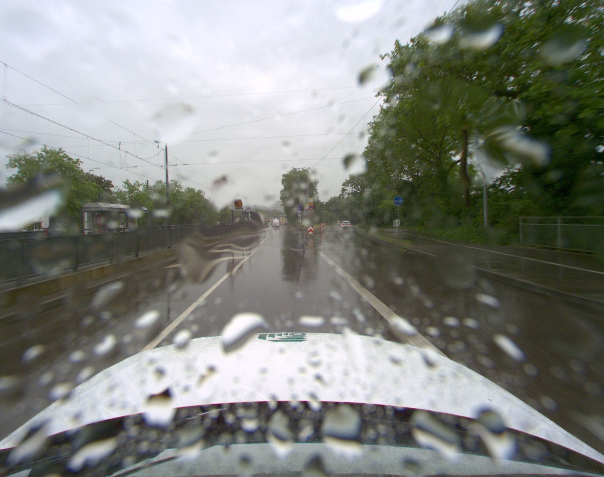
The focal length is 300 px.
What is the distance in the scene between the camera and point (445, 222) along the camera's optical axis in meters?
24.6

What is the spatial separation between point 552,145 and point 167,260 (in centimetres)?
1438

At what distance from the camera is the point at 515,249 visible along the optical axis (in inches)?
513

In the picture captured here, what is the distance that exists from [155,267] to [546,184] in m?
16.0

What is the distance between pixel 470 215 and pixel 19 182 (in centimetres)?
4976

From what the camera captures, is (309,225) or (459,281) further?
(309,225)

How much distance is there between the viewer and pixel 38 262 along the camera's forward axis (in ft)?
17.7

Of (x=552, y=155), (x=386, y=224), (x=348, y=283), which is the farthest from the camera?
(x=386, y=224)

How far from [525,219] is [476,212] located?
5.93m

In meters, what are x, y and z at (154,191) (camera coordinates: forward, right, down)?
(70.37, -36.73, -11.45)

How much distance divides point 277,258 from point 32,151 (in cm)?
3656

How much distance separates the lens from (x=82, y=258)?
21.6 ft

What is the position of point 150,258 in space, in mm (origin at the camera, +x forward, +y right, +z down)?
(10025, -5316, 688)

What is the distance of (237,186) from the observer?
2788 centimetres

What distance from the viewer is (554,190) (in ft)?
42.8

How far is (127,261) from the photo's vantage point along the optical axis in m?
8.50

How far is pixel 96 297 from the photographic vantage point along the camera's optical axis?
6.01 m

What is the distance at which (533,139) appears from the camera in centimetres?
1185

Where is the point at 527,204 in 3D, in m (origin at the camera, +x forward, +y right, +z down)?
(15.09, 10.64, -1.65)

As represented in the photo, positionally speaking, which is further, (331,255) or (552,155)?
(331,255)

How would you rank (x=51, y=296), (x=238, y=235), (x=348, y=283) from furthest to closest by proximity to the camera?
(x=238, y=235) > (x=348, y=283) > (x=51, y=296)

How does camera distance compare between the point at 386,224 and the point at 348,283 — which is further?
the point at 386,224

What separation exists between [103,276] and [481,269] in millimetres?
10247
